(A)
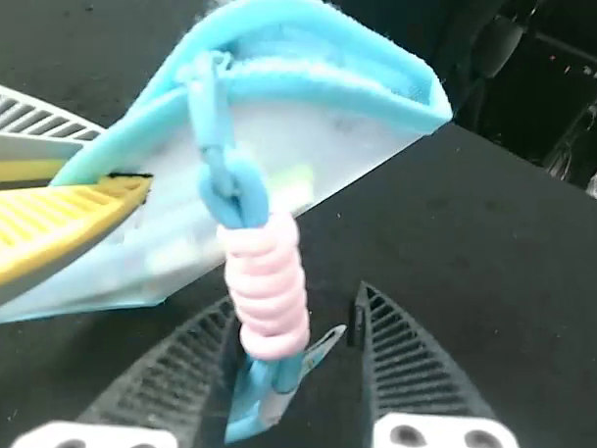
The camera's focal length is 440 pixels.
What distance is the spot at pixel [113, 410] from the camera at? Approximately 8.4 cm.
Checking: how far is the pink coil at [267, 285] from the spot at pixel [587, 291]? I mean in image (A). Approximately 31.4 cm.
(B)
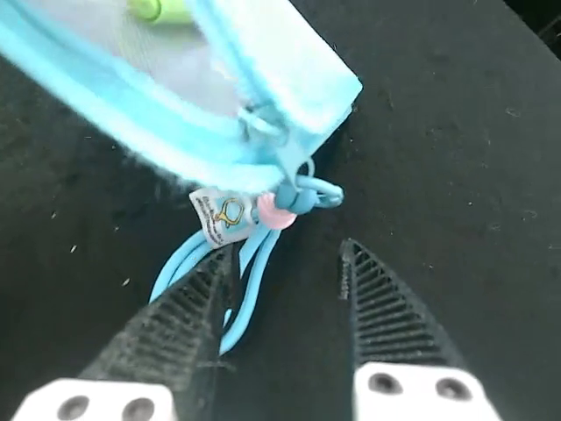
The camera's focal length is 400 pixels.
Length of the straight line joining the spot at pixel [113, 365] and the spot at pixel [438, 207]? Approximately 22.8 cm.
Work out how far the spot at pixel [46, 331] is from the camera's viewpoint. Approximately 17.0 cm.
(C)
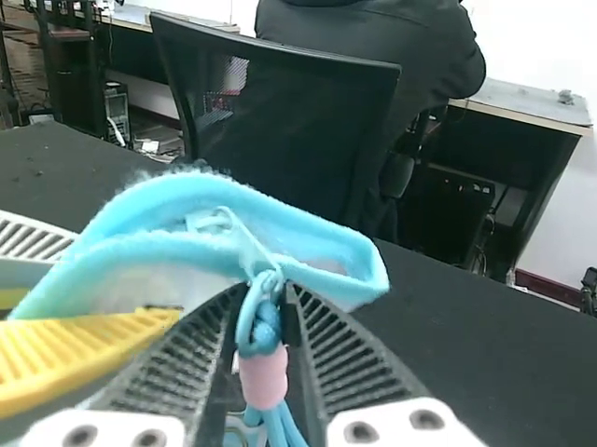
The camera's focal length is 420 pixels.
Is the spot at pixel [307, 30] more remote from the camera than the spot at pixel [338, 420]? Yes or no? Yes.
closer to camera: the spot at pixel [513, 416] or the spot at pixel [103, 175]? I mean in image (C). The spot at pixel [513, 416].
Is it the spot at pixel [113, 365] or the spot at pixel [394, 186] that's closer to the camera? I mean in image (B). The spot at pixel [113, 365].
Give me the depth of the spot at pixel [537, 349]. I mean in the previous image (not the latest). Approximately 24.7 cm.
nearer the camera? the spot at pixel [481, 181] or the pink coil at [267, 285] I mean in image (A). The pink coil at [267, 285].
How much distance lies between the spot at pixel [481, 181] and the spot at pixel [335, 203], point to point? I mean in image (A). Approximately 13.6 cm.
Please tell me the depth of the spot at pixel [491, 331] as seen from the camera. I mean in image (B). Approximately 24.1 cm.
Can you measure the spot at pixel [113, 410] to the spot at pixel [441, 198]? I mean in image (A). Approximately 32.4 cm.
